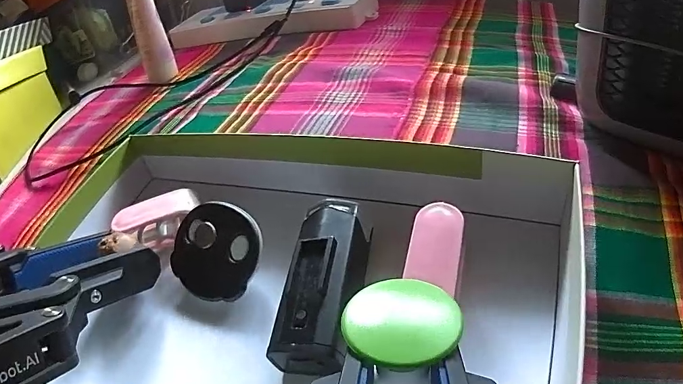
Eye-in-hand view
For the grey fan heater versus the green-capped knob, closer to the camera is the green-capped knob.
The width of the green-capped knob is 3 centimeters.
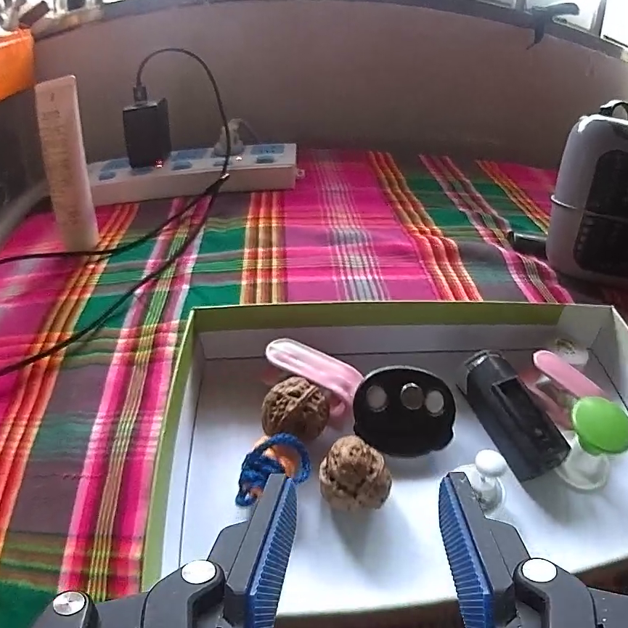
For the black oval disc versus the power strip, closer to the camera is the black oval disc.
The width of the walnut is 3 centimeters.
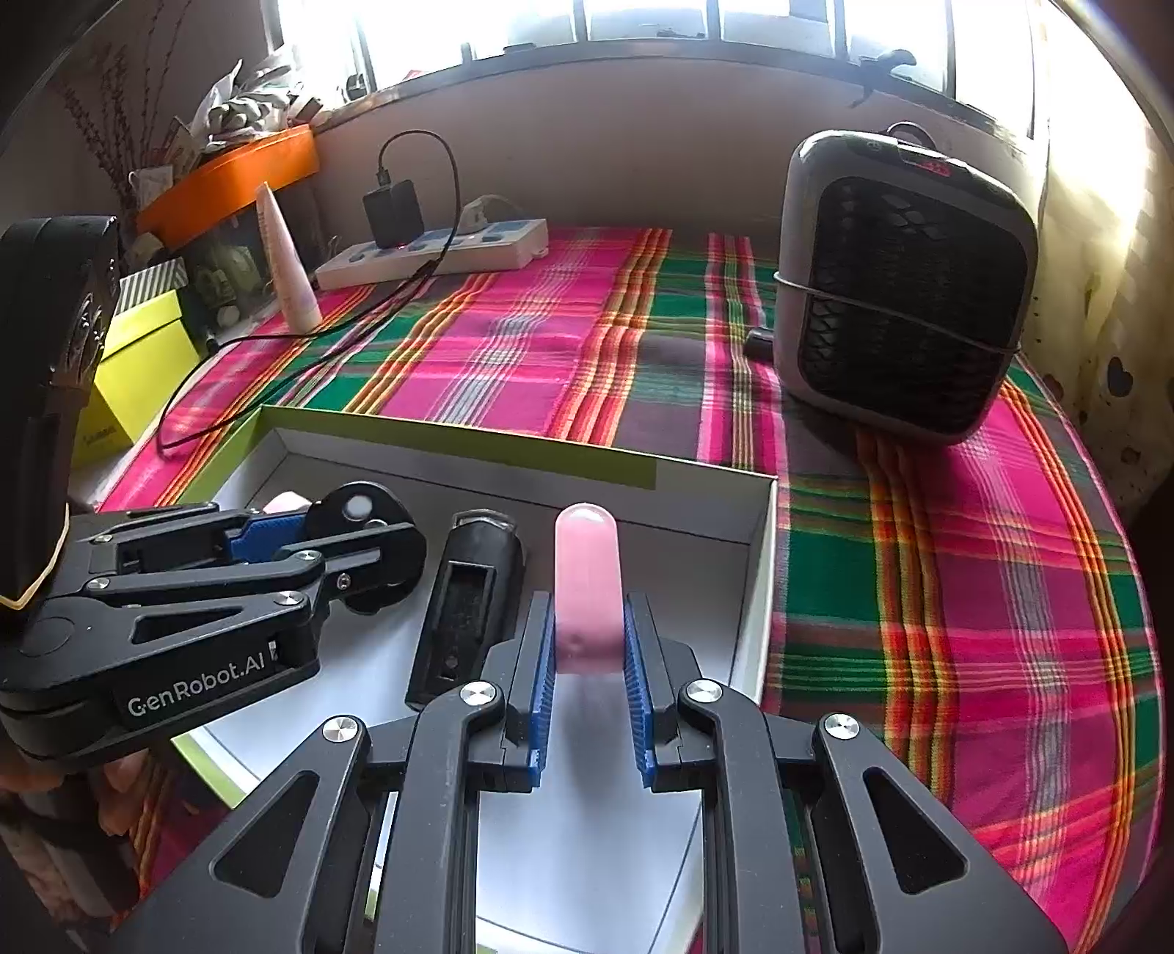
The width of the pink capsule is 2 centimeters.
